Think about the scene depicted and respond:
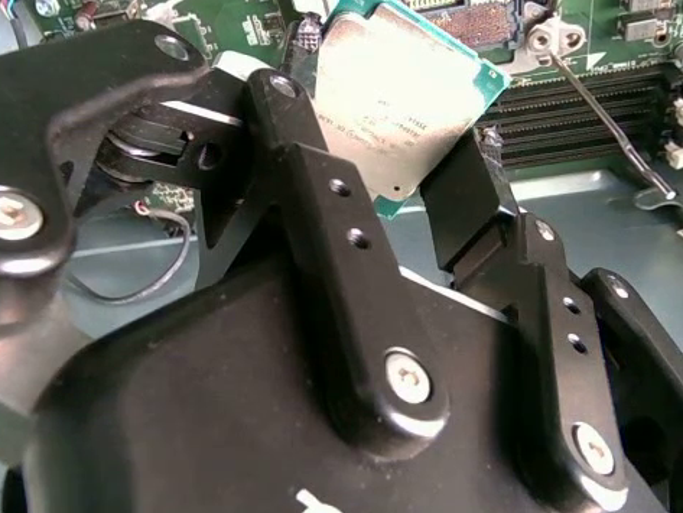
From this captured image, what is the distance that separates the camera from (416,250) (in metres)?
0.24

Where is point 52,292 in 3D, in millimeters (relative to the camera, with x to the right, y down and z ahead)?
(-33, 4, 66)

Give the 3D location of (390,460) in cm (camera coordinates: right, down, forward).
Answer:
(0.6, 2.4, 6.7)

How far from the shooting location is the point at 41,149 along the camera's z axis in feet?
0.23

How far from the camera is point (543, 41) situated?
0.640 feet

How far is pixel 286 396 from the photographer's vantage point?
6.8 cm

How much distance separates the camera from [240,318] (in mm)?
73

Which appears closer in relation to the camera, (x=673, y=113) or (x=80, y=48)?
(x=80, y=48)

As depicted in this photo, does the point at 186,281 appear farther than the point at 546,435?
Yes

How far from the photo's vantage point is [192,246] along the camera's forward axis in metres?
0.27

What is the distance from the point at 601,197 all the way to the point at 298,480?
0.22 meters

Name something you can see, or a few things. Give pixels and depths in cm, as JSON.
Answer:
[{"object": "cpu", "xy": [397, 98], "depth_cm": 14.3}]

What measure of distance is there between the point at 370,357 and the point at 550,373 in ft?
0.11

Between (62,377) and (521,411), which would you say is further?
(521,411)

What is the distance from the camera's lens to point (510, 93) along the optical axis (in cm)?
21.6

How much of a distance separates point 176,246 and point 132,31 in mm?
174

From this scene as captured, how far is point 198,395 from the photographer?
2.46 inches

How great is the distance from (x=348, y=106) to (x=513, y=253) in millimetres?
56
